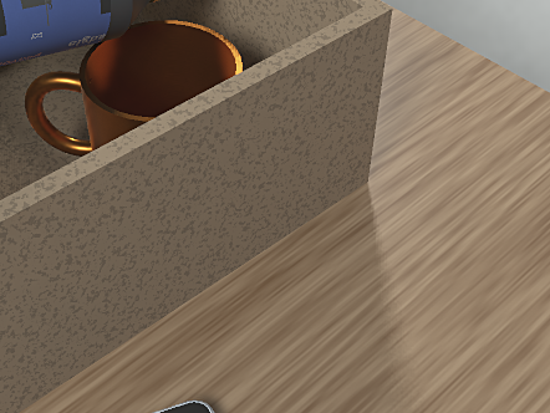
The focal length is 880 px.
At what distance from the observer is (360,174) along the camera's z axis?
0.508m

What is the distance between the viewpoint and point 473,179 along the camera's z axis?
0.524m

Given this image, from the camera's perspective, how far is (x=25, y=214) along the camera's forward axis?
33.8 cm

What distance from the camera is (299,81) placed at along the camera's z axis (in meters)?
0.414

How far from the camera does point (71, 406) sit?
41.4 centimetres

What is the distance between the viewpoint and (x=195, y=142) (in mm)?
386

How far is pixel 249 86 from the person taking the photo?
39.0cm

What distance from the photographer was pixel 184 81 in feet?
1.665

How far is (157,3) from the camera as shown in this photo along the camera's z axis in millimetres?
587
